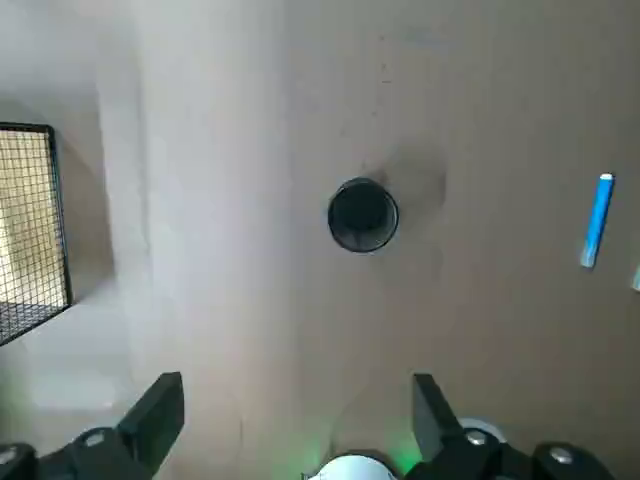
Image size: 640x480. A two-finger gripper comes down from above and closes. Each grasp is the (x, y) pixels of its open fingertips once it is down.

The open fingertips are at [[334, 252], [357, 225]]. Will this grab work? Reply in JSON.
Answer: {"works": true}

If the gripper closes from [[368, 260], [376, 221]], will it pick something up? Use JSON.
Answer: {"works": true}

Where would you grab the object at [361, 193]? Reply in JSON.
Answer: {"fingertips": [[387, 252], [398, 201]]}

